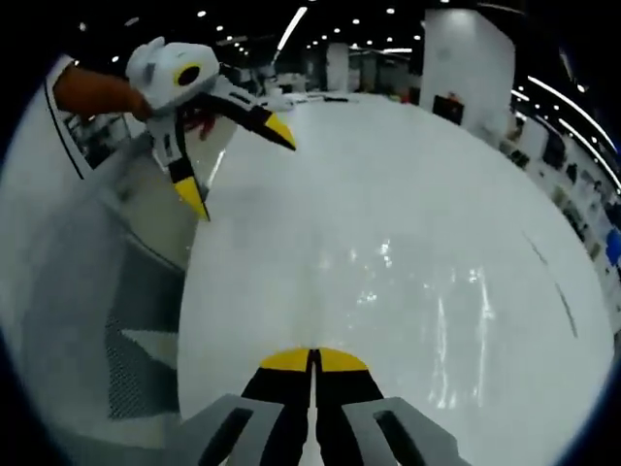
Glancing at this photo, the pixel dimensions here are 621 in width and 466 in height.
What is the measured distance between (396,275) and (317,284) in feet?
0.272

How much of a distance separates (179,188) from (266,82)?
4.470 meters

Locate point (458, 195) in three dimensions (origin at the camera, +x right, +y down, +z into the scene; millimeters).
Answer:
(275, -94, 304)

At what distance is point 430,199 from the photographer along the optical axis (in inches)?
11.42

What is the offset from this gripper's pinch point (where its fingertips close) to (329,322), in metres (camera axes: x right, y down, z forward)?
(0.004, 0.012, 0.042)

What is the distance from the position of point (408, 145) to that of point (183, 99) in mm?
515

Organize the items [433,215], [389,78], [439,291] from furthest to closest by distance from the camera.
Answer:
[389,78] → [433,215] → [439,291]

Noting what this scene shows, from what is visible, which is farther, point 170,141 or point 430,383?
point 170,141

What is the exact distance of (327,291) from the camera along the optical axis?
19.0 centimetres

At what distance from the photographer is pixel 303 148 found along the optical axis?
411 mm

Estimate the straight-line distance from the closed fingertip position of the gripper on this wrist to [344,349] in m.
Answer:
0.043

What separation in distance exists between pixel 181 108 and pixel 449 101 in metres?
2.500

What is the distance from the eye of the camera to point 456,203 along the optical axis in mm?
287

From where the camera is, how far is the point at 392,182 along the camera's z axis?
0.320 meters

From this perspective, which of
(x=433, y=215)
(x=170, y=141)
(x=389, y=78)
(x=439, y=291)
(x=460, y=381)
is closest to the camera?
(x=460, y=381)

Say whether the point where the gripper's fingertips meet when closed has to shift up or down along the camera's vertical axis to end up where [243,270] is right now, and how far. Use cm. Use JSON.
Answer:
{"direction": "up", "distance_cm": 3.0}

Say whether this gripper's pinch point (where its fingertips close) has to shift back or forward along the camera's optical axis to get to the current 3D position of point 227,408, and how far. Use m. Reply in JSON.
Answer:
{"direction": "back", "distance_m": 0.083}

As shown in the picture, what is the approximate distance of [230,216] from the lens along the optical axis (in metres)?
0.264

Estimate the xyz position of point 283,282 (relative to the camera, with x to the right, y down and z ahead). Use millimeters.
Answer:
(-27, 36, 197)

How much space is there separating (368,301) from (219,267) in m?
0.158

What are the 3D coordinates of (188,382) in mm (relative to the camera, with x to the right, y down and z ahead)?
(-108, 120, 125)

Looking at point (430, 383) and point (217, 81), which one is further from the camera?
point (217, 81)

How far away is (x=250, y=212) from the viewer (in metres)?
0.269

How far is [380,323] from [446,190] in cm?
29.6

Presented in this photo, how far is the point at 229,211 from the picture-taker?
10.68 inches

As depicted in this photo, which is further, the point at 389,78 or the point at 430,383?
the point at 389,78

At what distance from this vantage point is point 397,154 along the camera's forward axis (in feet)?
1.321
